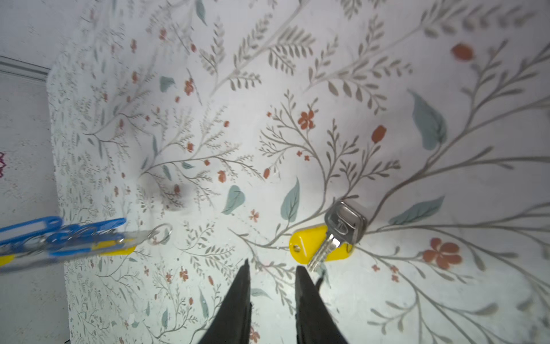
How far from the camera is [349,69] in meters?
0.123

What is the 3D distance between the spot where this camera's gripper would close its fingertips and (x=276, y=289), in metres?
0.079

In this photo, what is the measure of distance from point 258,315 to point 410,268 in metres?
0.130

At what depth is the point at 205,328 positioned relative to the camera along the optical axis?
21.1cm

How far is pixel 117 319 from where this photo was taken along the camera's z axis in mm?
341

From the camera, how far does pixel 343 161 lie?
0.127 m

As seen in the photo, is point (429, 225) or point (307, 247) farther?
point (307, 247)

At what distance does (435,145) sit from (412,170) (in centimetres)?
1.6

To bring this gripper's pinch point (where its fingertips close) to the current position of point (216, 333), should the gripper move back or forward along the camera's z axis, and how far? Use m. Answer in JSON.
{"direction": "back", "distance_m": 0.037}

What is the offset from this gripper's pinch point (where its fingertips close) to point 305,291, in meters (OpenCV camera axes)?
(0.013, -0.006, -0.020)

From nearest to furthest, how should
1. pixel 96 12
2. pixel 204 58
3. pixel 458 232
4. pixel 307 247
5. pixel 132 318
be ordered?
pixel 458 232 < pixel 307 247 < pixel 204 58 < pixel 132 318 < pixel 96 12

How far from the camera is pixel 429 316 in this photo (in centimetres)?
10.6

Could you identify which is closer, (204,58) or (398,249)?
(398,249)

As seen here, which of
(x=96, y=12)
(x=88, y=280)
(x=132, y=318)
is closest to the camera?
(x=132, y=318)

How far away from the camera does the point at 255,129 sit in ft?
0.535

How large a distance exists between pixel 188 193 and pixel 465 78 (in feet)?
0.778

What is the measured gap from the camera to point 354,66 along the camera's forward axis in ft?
0.397

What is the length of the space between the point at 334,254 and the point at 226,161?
4.65 inches

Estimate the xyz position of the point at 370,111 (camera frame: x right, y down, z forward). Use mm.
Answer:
(59, -32, 117)

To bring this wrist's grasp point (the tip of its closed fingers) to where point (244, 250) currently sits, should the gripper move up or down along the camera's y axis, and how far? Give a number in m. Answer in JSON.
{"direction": "down", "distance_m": 0.021}

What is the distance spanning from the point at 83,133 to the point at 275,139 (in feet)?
1.521

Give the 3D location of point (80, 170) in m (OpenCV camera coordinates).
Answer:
(-0.421, 0.006, 0.417)

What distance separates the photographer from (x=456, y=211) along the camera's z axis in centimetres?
9.8

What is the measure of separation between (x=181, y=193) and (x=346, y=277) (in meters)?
0.187

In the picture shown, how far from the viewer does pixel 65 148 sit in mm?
465

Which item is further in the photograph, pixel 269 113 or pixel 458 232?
pixel 269 113

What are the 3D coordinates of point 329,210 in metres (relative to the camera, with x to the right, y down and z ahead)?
(0.038, 0.028, 0.131)
